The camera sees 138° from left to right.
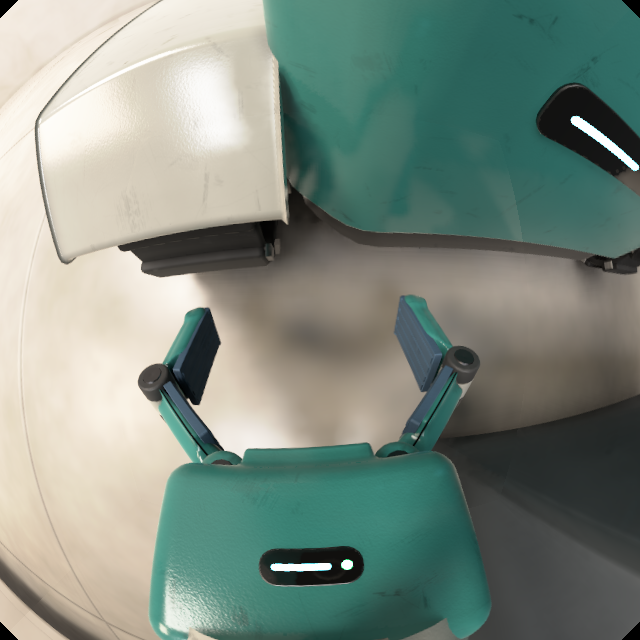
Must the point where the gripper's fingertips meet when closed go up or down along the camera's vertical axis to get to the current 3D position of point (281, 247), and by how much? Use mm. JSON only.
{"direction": "up", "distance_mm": 54}

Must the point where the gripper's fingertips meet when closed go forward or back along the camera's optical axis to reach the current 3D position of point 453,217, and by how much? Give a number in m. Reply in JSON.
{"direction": "back", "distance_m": 0.041}

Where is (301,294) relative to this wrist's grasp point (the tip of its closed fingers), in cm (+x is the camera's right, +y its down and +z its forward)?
(-0.6, -1.8, 5.2)

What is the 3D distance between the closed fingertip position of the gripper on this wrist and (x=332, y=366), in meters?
0.06

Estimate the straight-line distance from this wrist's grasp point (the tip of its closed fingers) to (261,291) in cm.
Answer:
6.5

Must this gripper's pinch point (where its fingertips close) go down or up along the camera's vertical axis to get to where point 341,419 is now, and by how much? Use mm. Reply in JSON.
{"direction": "down", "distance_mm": 69}

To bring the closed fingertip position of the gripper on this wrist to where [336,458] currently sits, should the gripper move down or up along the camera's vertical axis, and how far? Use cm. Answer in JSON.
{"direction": "down", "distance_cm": 3.3}

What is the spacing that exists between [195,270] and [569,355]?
0.34 m

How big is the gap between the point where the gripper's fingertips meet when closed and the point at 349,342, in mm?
57

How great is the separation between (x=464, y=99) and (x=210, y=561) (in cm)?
11.0

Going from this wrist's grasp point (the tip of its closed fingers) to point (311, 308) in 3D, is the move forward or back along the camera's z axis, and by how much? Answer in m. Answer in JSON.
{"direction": "forward", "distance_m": 0.050}

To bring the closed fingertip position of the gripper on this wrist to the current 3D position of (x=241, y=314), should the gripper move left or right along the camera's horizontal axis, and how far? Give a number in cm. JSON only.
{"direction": "left", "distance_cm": 4.9}

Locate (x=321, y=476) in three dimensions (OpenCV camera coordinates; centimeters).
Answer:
(0.0, 3.3, 4.9)

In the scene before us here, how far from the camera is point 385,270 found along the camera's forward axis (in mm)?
192

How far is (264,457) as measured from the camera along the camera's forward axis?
0.06 meters

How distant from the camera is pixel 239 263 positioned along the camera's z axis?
0.444 ft

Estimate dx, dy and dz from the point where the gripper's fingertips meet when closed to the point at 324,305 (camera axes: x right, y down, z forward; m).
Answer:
(0.011, -0.010, 0.051)

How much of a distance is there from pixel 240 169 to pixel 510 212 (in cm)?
10.6

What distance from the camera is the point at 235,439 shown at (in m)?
0.17

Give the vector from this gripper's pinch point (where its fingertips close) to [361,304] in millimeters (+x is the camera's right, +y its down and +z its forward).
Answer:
(37, -11, 51)
